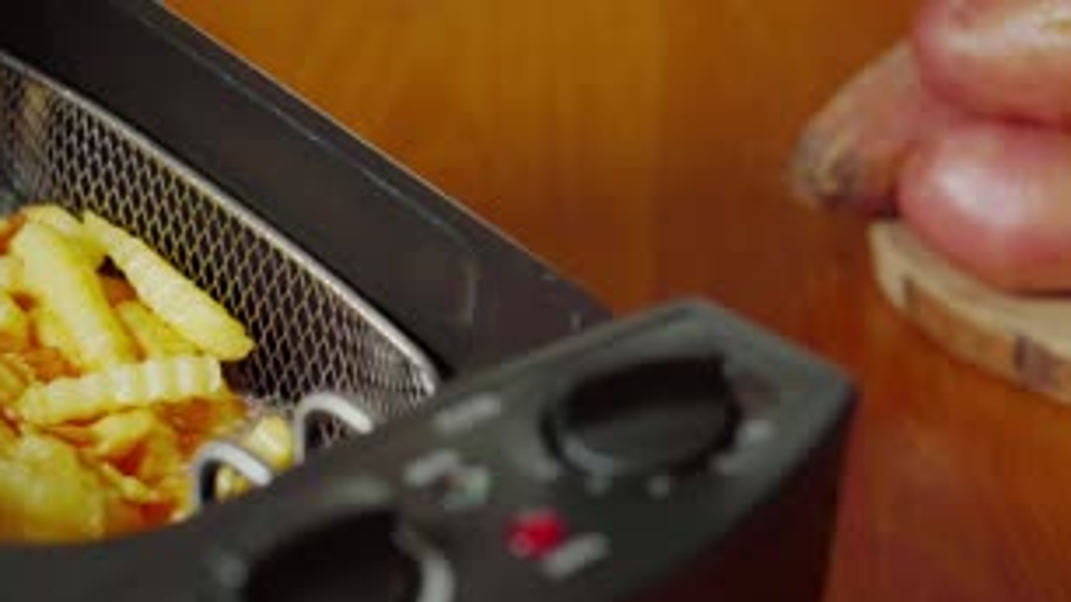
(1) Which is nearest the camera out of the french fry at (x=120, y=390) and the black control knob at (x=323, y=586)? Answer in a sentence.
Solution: I'd say the black control knob.
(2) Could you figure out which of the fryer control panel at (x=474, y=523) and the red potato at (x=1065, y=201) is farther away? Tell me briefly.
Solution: the red potato
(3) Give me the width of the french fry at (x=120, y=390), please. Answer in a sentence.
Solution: I'd put it at 0.010 metres.
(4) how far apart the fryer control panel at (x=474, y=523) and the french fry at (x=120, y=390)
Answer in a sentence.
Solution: The distance is about 0.199 metres.
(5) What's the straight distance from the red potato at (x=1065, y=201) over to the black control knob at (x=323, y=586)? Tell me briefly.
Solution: Straight line: 0.474 metres.
